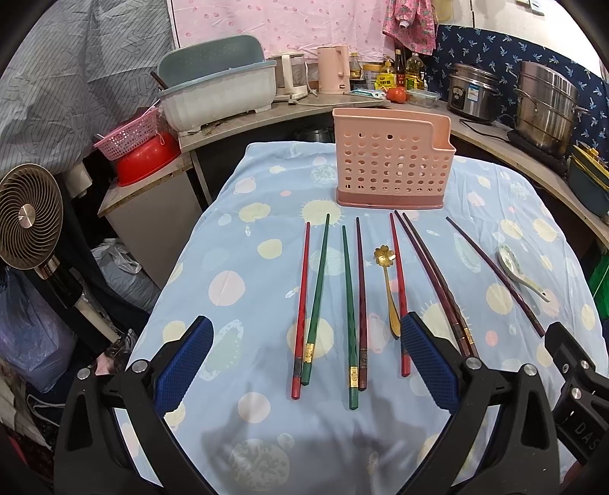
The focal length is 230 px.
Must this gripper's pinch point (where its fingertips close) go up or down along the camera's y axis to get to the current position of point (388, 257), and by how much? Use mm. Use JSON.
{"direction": "up", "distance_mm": 22}

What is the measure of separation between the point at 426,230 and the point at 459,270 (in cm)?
8.0

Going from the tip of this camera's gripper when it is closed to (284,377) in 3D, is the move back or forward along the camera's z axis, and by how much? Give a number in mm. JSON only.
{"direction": "forward", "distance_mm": 60}

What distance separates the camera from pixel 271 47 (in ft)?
2.420

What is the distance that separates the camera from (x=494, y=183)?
374 mm

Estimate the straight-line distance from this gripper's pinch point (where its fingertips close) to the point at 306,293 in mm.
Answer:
129

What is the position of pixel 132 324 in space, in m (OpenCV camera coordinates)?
(-0.643, 0.290, 0.665)

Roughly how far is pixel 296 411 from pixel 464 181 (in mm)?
490

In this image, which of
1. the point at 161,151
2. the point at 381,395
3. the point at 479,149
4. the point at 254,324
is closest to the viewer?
the point at 381,395

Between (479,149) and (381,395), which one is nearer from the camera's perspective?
(381,395)

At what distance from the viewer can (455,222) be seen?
1.026 feet

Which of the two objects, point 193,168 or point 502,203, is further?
point 193,168

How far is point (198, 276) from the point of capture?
0.285 metres

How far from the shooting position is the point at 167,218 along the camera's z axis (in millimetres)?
690

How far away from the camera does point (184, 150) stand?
552mm

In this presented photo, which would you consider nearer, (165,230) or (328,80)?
(165,230)

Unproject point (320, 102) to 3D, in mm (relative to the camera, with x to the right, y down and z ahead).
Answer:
(57, -538, 755)

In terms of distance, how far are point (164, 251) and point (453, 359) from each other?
2.950 ft

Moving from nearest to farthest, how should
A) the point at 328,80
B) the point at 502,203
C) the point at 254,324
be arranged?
1. the point at 254,324
2. the point at 502,203
3. the point at 328,80

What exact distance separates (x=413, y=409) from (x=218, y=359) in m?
0.191

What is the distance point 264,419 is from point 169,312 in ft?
0.566

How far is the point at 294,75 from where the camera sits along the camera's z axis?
774 mm

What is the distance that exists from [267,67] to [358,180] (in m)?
0.588

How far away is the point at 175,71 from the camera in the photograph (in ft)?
1.894

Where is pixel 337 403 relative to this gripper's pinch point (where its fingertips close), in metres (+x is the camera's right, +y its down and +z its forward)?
(0.029, 0.100, 0.039)

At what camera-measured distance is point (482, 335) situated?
18.9 centimetres

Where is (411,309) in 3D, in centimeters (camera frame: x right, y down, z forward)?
(11.4, 6.7, 22.8)
